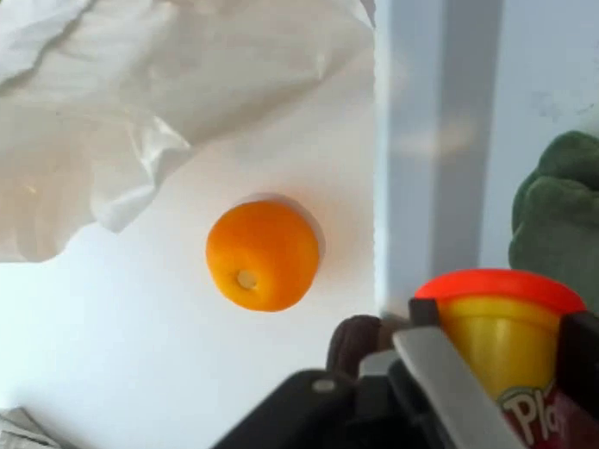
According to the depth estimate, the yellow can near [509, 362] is 5.5 inches from the camera.
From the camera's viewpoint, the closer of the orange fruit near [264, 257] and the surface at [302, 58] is the surface at [302, 58].
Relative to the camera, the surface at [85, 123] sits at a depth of 9.6 inches.
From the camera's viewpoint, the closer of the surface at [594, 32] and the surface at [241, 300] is the surface at [594, 32].
